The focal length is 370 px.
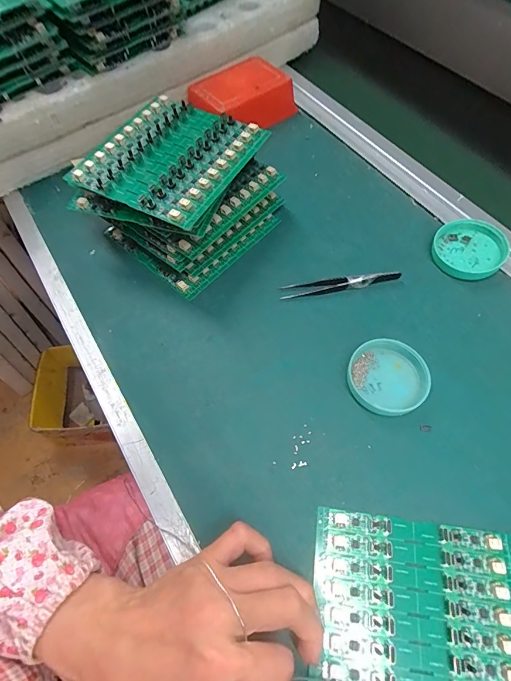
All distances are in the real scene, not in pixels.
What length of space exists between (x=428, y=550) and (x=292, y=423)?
0.418 feet

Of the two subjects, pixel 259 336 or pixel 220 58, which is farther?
pixel 220 58

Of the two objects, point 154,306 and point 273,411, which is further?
point 154,306

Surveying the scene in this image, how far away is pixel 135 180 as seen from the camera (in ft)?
1.074

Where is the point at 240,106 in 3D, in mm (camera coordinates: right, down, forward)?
(-19, -292, 459)

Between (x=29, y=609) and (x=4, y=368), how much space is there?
0.935 metres

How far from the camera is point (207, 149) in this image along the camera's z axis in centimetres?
34.1

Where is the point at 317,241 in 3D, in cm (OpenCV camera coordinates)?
(6.7, -10.8, 39.7)

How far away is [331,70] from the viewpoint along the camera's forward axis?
602 millimetres

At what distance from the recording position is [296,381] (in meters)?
0.320

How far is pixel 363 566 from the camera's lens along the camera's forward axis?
25.1cm

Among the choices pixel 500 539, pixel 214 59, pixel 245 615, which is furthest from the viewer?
pixel 214 59

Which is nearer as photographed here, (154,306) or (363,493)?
(363,493)

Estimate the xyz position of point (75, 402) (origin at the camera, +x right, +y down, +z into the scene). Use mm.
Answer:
(-529, 184, 1081)

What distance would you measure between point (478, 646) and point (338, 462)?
134 mm

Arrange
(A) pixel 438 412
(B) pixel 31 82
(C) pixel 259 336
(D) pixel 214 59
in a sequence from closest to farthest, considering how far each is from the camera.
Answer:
(A) pixel 438 412
(C) pixel 259 336
(B) pixel 31 82
(D) pixel 214 59

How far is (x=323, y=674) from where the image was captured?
0.736 feet

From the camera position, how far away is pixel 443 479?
0.277 metres

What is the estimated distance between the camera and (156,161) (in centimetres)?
33.8

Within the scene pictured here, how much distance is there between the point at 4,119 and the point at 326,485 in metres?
0.489

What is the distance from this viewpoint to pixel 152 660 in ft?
0.640

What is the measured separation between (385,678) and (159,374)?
10.24 inches

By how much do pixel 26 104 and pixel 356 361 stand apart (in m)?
0.452
